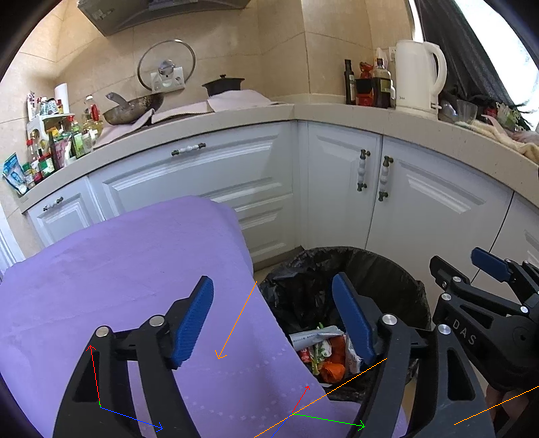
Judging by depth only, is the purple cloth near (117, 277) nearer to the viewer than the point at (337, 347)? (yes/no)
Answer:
Yes
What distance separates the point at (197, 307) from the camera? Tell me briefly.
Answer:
Roughly 8.7 cm from the viewpoint.
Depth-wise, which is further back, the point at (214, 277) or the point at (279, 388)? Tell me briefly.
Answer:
Looks like the point at (214, 277).
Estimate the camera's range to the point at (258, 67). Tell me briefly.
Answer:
The camera is 99.8 cm from the point at (258, 67).
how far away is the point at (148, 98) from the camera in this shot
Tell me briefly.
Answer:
The depth is 61.5 cm.
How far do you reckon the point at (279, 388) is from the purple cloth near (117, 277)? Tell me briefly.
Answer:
About 26.6 cm.
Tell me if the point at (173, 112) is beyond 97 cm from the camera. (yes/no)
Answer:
No
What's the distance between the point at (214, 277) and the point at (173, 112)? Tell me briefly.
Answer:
It comes to 65.1 cm.
